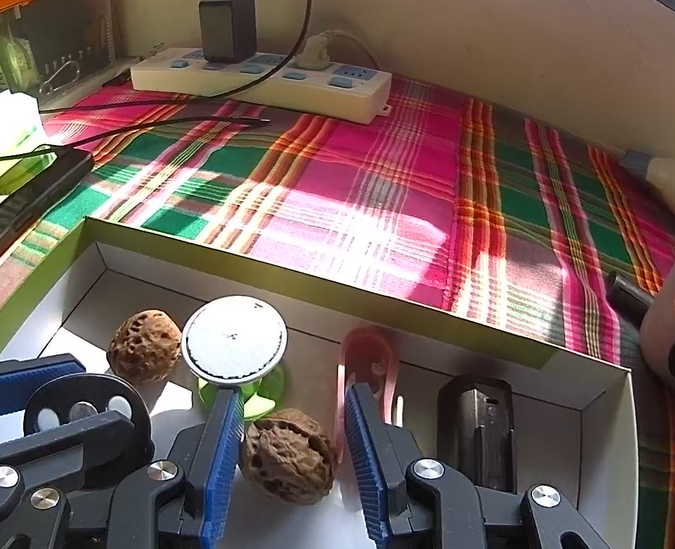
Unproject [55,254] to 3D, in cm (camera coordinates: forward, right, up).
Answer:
(13.7, -11.8, 1.0)

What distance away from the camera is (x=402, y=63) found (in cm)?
38.0

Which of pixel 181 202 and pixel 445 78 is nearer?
pixel 181 202

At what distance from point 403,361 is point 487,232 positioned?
0.361 feet

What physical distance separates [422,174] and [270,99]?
0.483 feet

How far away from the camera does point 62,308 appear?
0.480 ft

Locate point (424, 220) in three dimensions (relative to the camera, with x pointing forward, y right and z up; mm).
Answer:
(222, 50, 31)

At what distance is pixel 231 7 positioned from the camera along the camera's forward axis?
28.1 cm

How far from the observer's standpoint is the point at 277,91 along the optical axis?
0.304 meters

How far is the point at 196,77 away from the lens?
31.7 centimetres

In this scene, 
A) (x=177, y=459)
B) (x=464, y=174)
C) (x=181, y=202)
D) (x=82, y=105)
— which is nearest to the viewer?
(x=177, y=459)

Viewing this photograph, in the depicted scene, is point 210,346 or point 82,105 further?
point 82,105

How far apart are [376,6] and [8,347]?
421 mm

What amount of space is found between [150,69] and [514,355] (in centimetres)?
39.2

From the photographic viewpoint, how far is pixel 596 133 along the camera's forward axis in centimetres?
34.7

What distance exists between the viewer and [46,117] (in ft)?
0.996

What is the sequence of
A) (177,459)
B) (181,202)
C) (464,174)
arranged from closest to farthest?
(177,459) < (181,202) < (464,174)

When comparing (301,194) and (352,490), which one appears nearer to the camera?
(352,490)

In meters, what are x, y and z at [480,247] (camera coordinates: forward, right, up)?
(0.212, 0.080, 0.015)

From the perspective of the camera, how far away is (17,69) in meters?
0.285

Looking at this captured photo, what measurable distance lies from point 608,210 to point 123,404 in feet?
1.145

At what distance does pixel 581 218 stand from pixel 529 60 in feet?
0.631

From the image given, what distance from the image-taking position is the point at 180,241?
0.144 metres
